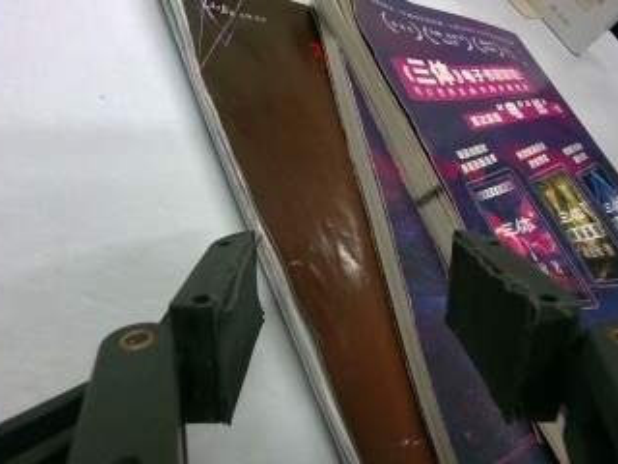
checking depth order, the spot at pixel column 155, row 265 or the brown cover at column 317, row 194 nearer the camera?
spot at pixel column 155, row 265

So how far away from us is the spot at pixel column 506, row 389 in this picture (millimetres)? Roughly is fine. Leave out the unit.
76

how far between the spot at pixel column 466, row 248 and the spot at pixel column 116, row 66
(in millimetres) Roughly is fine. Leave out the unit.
136

